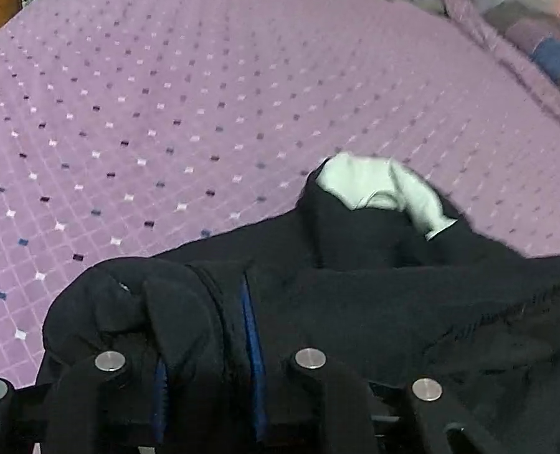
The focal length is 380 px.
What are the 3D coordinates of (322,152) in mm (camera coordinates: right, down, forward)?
(52, -87, 450)

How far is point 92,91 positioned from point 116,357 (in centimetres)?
43.6

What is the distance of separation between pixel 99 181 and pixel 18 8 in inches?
60.56

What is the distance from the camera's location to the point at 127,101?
1.376ft

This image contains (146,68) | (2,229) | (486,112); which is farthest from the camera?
(486,112)

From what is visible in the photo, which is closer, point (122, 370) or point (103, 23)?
point (122, 370)

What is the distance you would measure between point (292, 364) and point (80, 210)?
0.288 metres

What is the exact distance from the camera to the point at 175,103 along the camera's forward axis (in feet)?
1.445

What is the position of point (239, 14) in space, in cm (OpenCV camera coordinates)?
(-6.7, -42.4, 68.2)

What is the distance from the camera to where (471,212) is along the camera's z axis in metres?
0.458

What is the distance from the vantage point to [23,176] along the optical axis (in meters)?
0.309

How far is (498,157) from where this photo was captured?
580mm

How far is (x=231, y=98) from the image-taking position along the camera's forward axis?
47.8cm

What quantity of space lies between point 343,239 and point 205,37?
18.30 inches

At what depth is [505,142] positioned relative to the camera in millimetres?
631

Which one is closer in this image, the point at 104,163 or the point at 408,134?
the point at 104,163

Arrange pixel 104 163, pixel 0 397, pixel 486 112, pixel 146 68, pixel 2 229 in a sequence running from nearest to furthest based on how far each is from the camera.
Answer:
pixel 0 397
pixel 2 229
pixel 104 163
pixel 146 68
pixel 486 112

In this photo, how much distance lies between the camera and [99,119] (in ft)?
1.275

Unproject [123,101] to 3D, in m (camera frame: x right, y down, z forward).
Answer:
(-0.188, -0.154, 0.421)

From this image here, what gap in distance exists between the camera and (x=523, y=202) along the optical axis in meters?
0.513

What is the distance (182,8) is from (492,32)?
108.5 cm

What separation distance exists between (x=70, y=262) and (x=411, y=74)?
2.267 feet

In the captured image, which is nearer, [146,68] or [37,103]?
[37,103]
